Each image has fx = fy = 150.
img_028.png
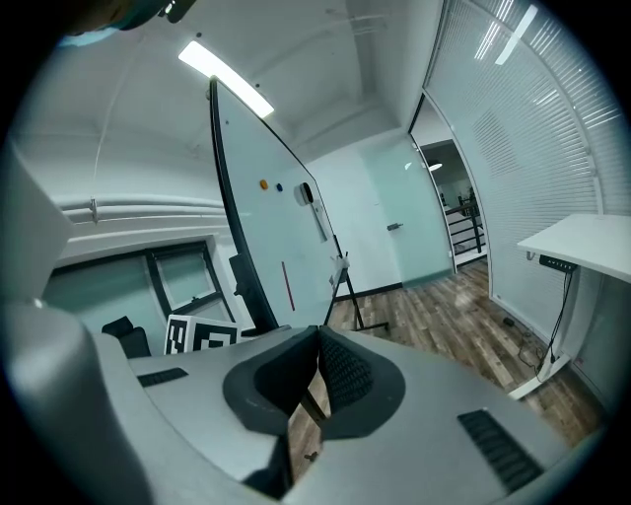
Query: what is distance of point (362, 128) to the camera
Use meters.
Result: Approximately 2.06m
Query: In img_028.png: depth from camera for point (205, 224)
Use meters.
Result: Approximately 1.93m
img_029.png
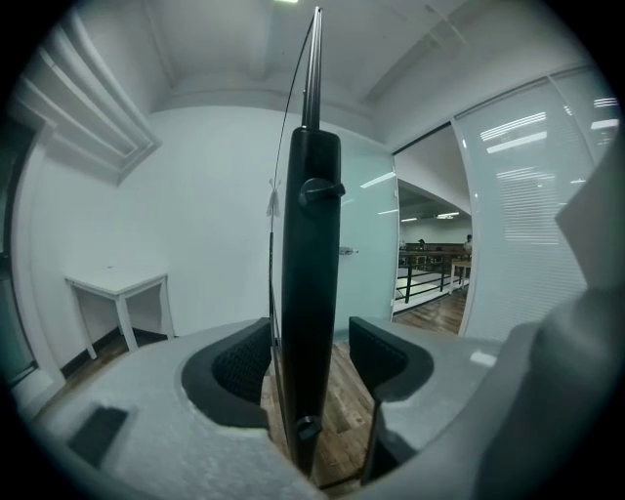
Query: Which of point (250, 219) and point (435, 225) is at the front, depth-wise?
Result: Point (250, 219)
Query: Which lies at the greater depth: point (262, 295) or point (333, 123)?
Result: Point (333, 123)
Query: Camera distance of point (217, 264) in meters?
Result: Approximately 1.17m
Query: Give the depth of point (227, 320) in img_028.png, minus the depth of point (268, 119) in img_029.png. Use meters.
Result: 0.92m
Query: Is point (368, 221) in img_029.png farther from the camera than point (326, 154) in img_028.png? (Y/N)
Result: N
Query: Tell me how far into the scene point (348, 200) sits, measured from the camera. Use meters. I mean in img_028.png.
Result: Approximately 2.29m
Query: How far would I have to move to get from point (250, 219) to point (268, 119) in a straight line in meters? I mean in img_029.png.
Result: Approximately 1.12m
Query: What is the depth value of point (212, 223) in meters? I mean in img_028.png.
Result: Approximately 2.05m
